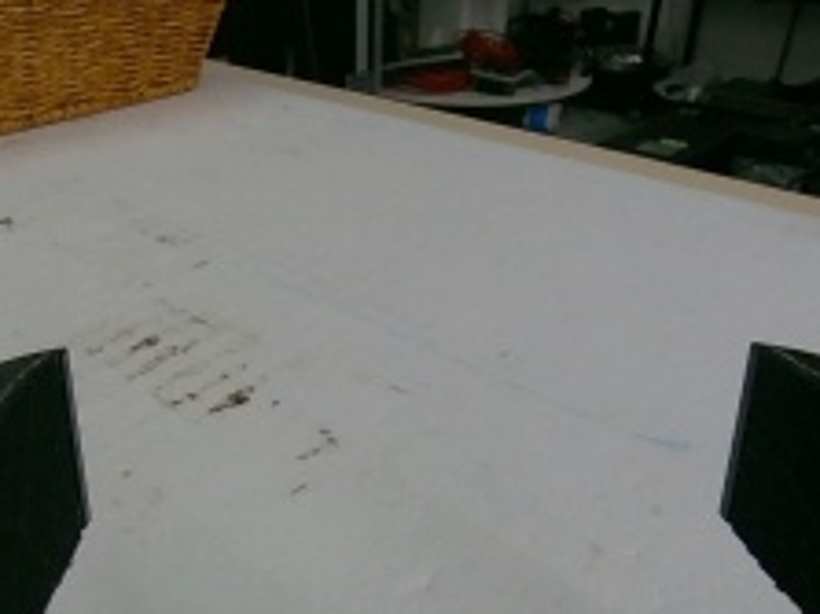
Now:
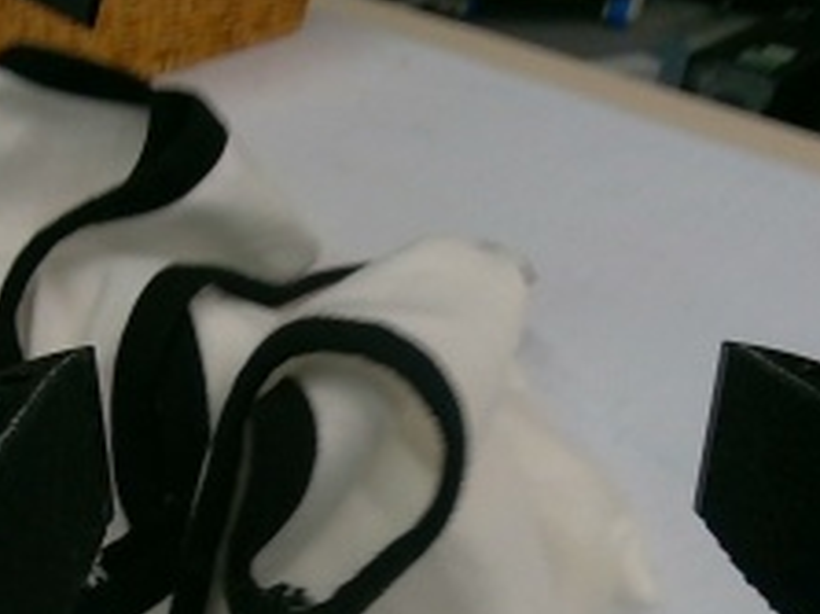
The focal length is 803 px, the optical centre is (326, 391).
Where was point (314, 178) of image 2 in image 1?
[187, 187]
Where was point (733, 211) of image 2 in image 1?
[554, 199]
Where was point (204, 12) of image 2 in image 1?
[100, 66]
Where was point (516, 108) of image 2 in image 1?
[378, 137]
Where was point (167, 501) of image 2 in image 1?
moved
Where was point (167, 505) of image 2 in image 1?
moved
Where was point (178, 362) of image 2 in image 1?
moved
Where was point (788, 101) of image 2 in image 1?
hidden
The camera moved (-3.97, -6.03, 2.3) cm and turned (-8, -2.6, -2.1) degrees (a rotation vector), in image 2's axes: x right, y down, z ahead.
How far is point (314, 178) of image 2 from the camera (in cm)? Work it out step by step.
Same point in image 1: (187, 187)
Lens distortion: small
Corrected for the turn = (187, 187) rotated by (8, 2.6, 2.1) degrees = (229, 60)
Parallax in y = 60 - 178 = -118 px
Pixels from centre = 60 - 391 = -331 px
Depth = (focal length · move down - pixels from centre · move ahead) / parallax = (803 · (-6.03) - (-331) · 2.3) / (-118) = (-4842.09 - (-761.3)) / (-118) = -4080.79 / (-118) = 34.6 cm
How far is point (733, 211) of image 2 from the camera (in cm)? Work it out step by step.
Same point in image 1: (554, 199)
Lens distortion: small
Corrected for the turn = (554, 199) rotated by (8, 2.6, 2.1) degrees = (615, 82)
Parallax in y = 82 - 211 = -129 px
Pixels from centre = 82 - 391 = -309 px
Depth = (focal length · move down - pixels from centre · move ahead) / parallax = (803 · (-6.03) - (-309) · 2.3) / (-129) = (-4842.09 - (-710.7)) / (-129) = -4131.39 / (-129) = 32.0 cm
